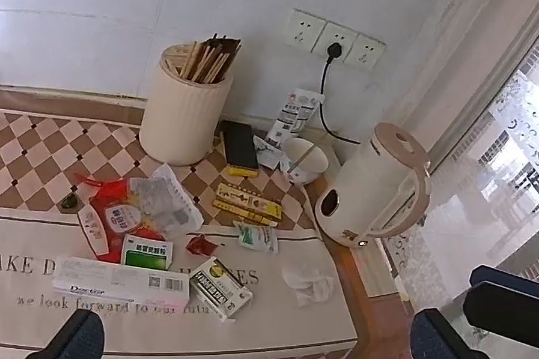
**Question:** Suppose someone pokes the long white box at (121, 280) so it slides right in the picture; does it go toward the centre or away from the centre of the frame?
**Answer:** toward the centre

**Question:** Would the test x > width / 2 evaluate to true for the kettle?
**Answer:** yes

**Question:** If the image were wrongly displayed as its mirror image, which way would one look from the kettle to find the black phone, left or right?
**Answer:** right

